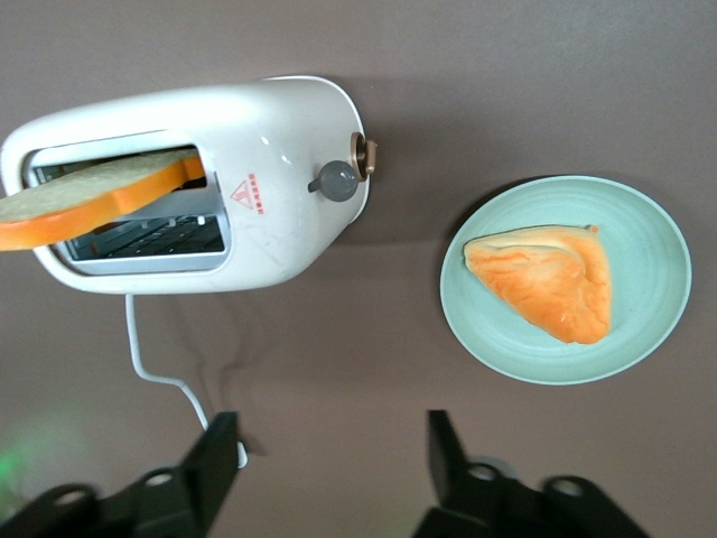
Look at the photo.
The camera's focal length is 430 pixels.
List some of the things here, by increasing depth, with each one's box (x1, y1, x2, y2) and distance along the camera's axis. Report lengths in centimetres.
1. bread slice: [0, 149, 204, 251]; 21.4 cm
2. white toaster: [0, 76, 375, 295]; 24.3 cm
3. bread slice: [464, 225, 612, 344]; 34.1 cm
4. light blue plate: [440, 176, 691, 384]; 35.5 cm

